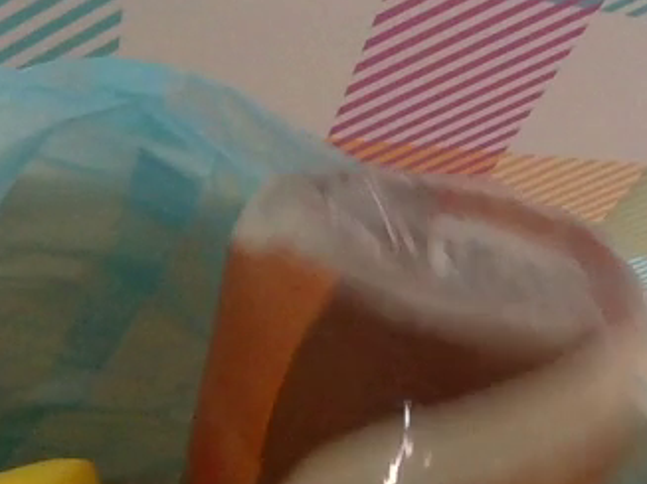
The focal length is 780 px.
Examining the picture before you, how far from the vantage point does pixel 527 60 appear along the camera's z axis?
0.31 m

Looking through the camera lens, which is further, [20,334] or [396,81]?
[396,81]

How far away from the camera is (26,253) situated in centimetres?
13.3

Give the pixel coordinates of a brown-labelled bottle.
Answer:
[408, 423]

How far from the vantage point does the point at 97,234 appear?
132mm

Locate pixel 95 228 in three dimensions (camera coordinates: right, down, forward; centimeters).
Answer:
(-3.6, -0.2, 13.1)

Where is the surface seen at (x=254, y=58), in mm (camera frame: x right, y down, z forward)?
(-25, -69, 294)

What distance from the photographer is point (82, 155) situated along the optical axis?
0.12m

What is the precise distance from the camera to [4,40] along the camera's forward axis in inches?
10.79

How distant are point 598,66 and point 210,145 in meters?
0.24

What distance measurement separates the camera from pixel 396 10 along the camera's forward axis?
0.927 ft

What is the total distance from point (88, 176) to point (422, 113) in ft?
0.75

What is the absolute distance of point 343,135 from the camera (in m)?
0.34

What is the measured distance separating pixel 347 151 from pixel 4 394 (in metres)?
0.21

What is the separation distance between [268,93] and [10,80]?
18.9cm

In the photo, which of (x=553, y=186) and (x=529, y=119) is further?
(x=553, y=186)

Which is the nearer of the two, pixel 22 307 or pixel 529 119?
pixel 22 307

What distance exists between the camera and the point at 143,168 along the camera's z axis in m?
0.12
